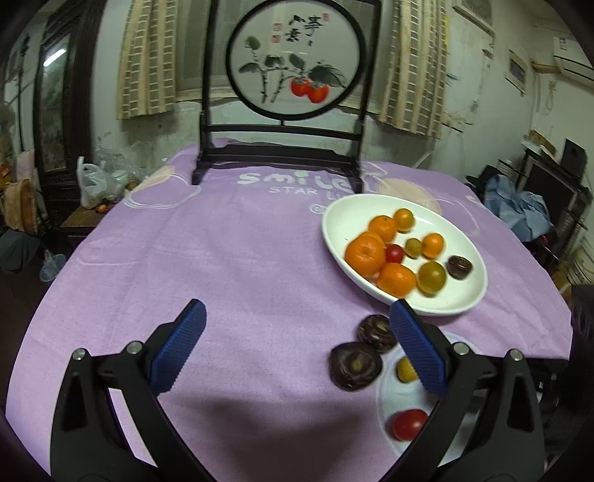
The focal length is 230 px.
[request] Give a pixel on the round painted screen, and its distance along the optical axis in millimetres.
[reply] 293,59, 352 millimetres
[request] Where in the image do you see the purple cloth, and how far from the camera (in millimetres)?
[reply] 208,252, 262 millimetres
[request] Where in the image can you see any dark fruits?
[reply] 354,365
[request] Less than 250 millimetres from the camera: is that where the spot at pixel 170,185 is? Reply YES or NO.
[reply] NO
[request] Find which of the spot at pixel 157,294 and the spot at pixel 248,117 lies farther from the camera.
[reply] The spot at pixel 248,117
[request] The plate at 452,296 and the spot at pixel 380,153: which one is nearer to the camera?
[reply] The plate at 452,296
